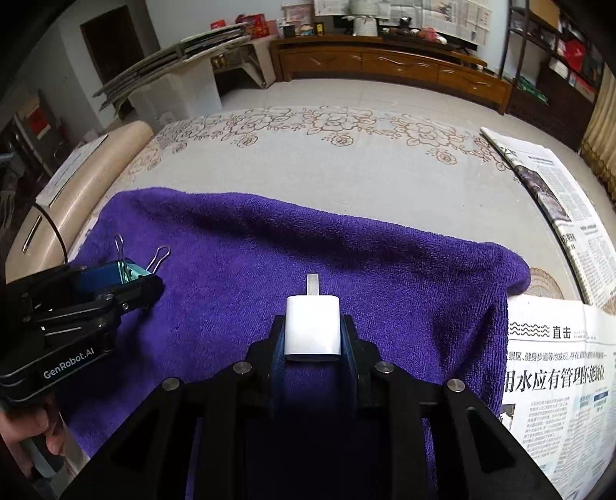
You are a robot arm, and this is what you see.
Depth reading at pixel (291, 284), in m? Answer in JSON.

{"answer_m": 0.140}

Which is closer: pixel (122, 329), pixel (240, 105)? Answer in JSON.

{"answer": "pixel (122, 329)"}

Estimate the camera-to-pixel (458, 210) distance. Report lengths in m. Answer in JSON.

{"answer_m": 0.165}

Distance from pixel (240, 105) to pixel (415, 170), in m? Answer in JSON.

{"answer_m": 1.586}

